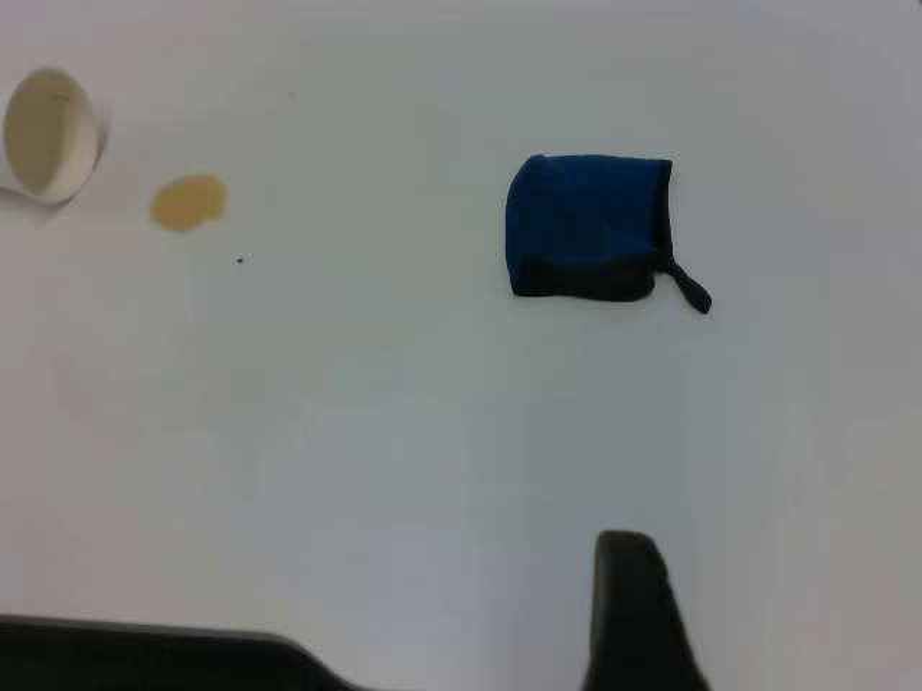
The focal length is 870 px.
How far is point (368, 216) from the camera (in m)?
0.620
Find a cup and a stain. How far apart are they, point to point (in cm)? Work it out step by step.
Cup: at (51, 133), depth ≈ 61.3 cm
Stain: at (189, 202), depth ≈ 62.6 cm
Gap across the image ≈ 10.2 cm
Depth gap = 62.6 − 61.3 = 1.3 cm
Straight-line distance = √(gap across the image² + depth gap²) = √(10.2² + 1.3²) = 10.3 cm
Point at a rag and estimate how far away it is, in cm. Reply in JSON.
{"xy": [589, 225], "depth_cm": 60.9}
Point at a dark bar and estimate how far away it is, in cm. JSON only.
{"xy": [146, 655], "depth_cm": 46.2}
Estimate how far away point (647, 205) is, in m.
0.620
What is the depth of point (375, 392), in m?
0.547
